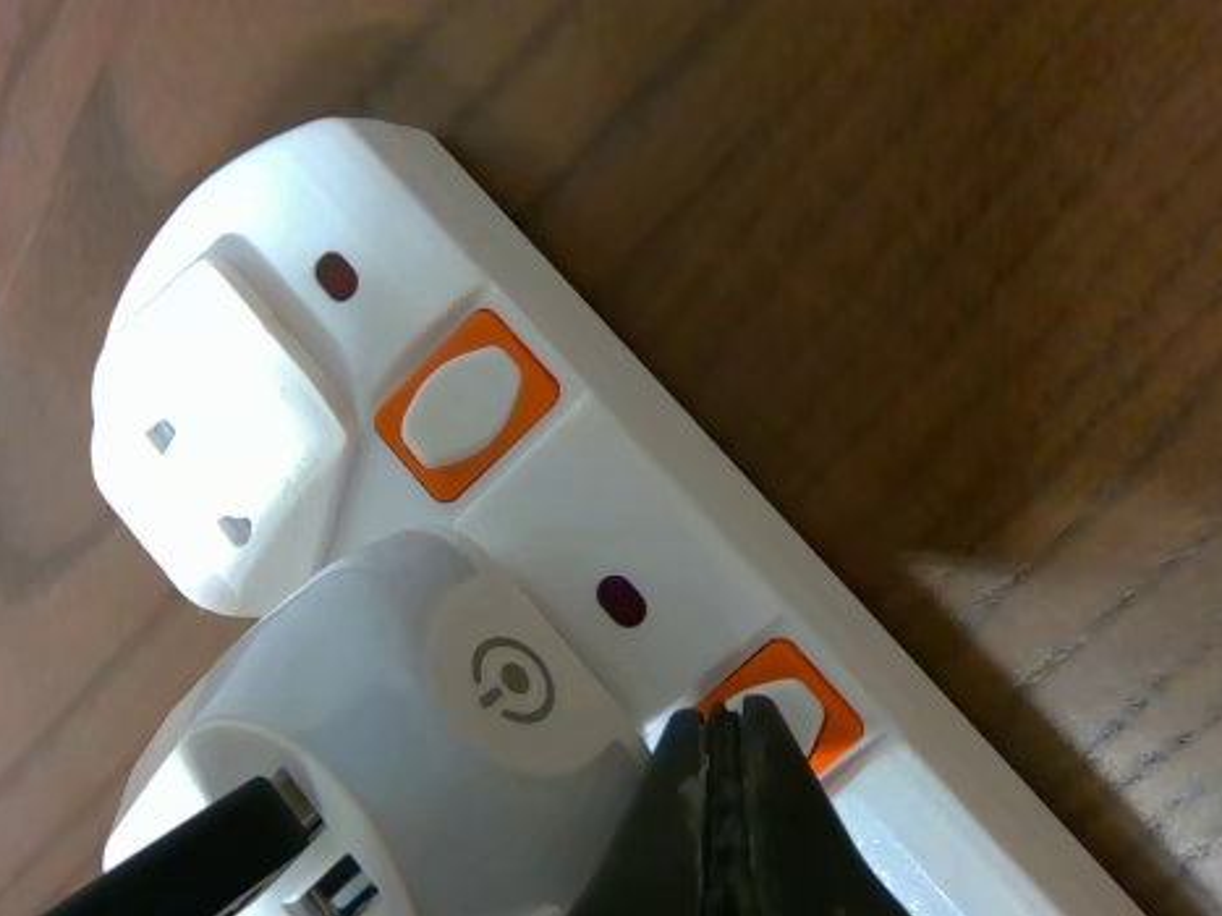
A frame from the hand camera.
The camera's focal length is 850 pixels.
Input: What's the actual width across the orange switch at column 480, row 391? In inches, please. Number only.
Output: 0.6
Input: I'd like the real length of the orange switch at column 480, row 391, please. In inches, please. Number only.
Output: 0.8
Input: So how far away from us is the orange switch at column 480, row 391 in this picture? In inches, please. Number only.
Output: 4.1
